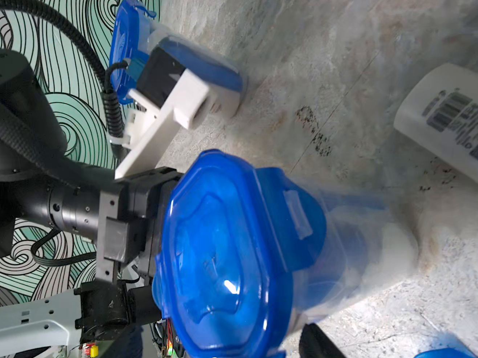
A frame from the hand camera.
the blue lid seen at <127, 31> lateral displacement relative to the gripper: 86 mm to the left
the blue lid seen at <127, 31> forward distance from tips along the tool axis: 211 mm
wrist-cam vertical offset from the gripper axis to the blue lid seen at <127, 31>: 116 mm up
